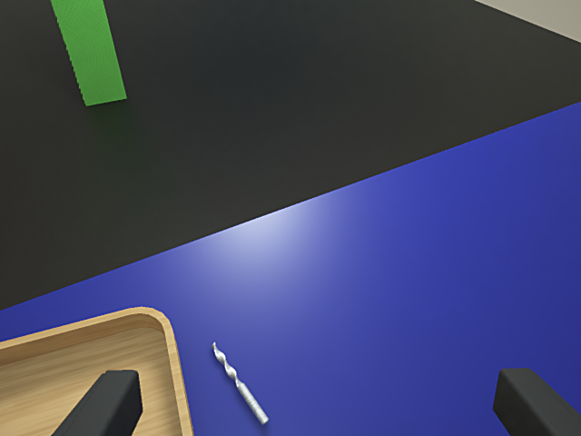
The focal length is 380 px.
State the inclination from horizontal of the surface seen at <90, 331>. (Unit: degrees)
Roughly 90°.
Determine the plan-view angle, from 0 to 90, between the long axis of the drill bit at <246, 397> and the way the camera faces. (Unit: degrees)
Roughly 43°.
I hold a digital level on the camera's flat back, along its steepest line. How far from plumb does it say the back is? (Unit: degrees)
Roughly 45°.
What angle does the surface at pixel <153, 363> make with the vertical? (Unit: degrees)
Roughly 90°.
